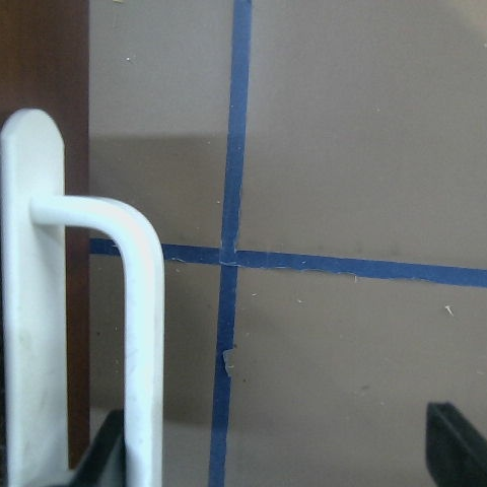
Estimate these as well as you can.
claw tip to the white plastic bar handle at 36,207 distance - 0.10 metres
